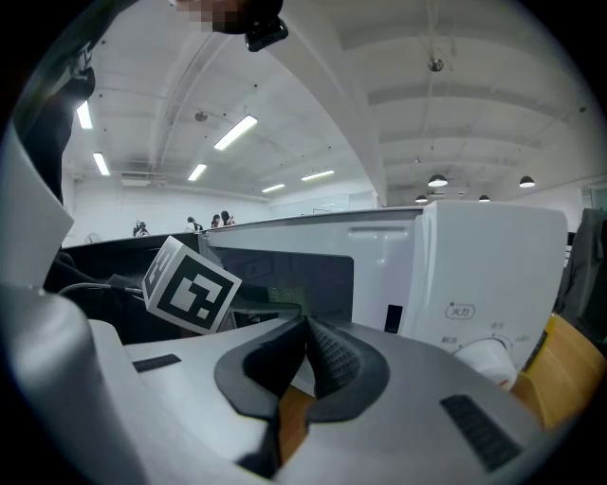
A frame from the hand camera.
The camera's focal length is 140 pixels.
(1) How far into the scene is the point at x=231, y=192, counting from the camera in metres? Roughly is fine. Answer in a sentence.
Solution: It's about 5.3m away.
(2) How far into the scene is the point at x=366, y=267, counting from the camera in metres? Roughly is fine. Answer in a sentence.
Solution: It's about 0.1m away.
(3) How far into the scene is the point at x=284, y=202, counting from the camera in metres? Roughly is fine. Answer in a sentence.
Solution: It's about 6.2m away.
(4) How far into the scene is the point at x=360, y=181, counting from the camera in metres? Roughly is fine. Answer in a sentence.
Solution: It's about 5.1m away.
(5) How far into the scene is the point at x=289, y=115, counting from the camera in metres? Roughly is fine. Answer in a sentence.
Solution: It's about 2.6m away.
